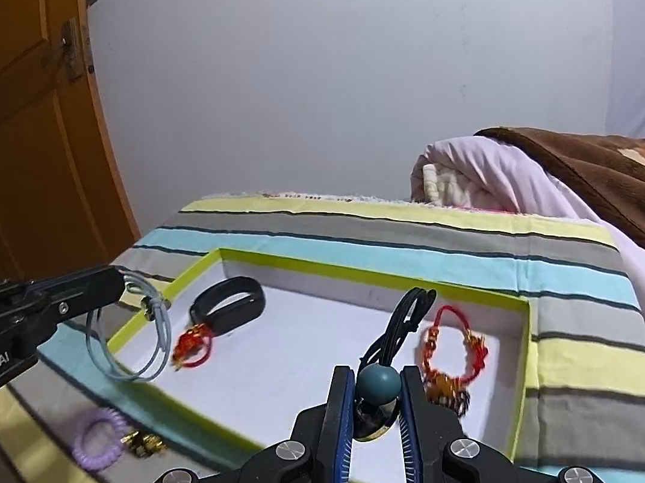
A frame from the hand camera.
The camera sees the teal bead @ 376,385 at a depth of 10cm.
